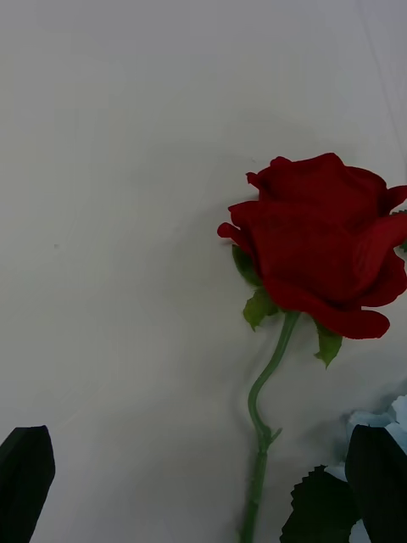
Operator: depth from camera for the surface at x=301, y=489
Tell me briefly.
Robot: 0.171 m.
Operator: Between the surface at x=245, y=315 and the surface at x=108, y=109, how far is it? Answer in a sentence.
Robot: They're about 0.126 m apart.
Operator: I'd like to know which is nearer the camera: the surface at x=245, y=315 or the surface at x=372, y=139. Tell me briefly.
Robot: the surface at x=245, y=315
